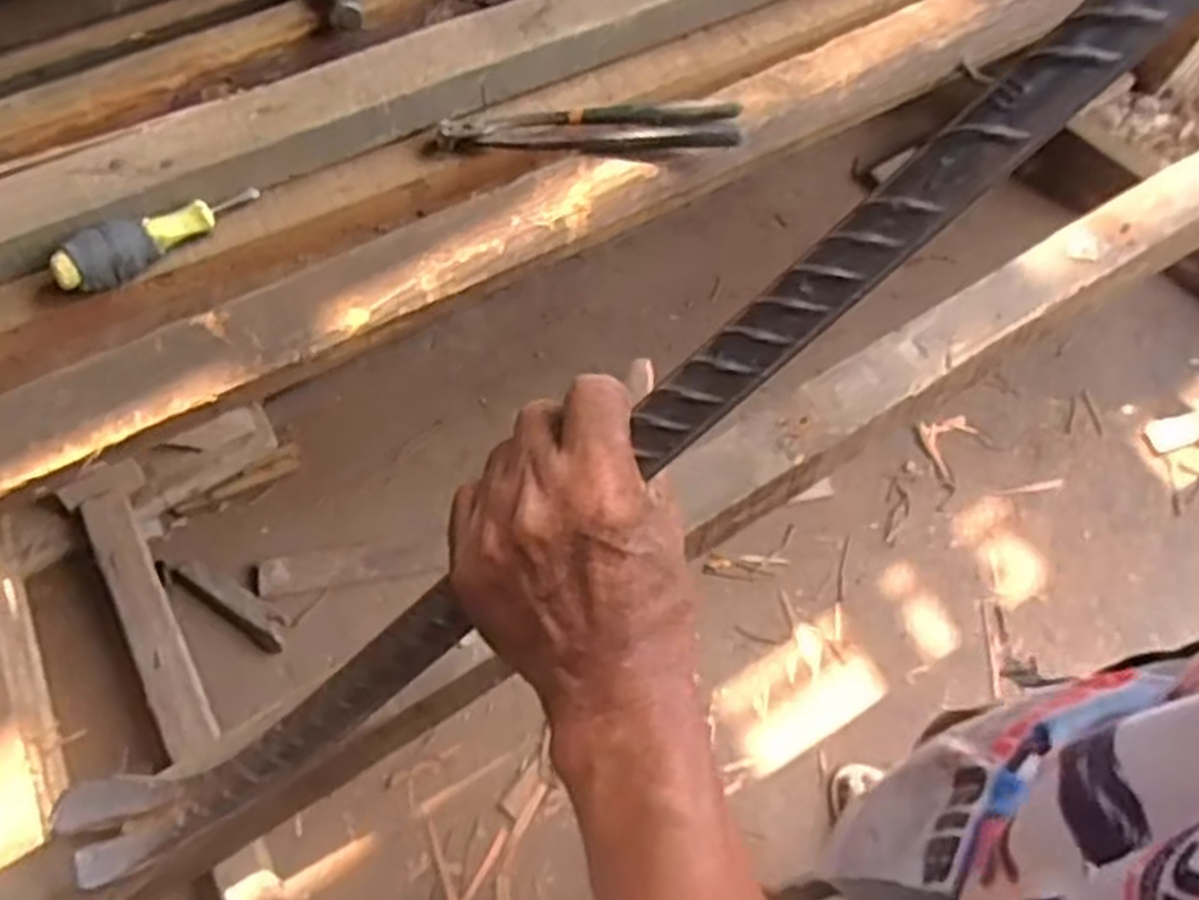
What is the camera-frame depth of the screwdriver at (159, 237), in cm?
65.4
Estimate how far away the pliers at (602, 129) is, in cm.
70.0
